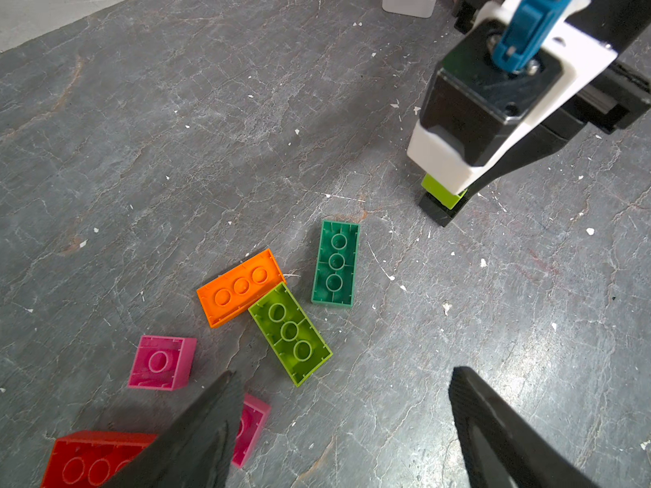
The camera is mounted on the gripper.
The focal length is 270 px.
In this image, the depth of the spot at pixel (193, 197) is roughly 10.5 inches.
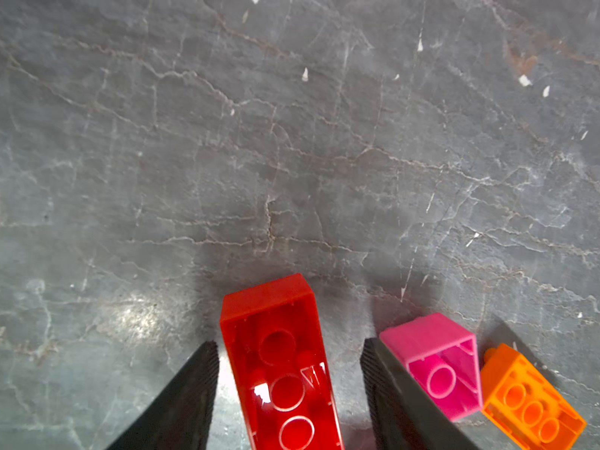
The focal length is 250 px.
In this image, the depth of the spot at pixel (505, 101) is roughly 4.8 inches.
